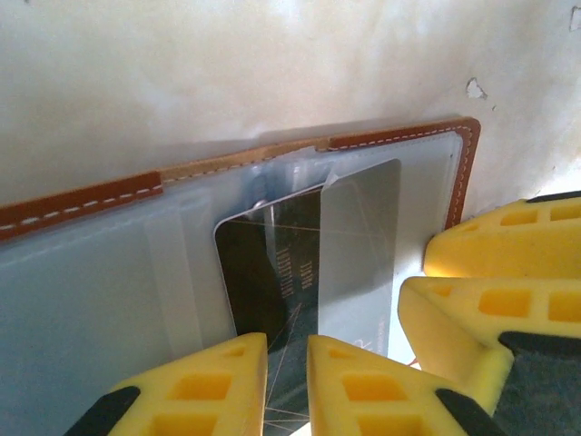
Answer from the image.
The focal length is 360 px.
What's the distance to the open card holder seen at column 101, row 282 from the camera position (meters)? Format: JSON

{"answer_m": 0.074}

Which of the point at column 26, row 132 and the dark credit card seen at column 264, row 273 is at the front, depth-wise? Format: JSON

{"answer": "point at column 26, row 132"}

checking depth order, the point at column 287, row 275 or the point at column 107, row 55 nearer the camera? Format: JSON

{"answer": "point at column 107, row 55"}

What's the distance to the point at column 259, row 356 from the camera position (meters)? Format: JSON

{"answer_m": 0.078}

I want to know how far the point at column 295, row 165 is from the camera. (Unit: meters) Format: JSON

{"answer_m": 0.087}

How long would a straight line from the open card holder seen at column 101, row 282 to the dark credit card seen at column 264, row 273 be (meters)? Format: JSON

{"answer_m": 0.038}

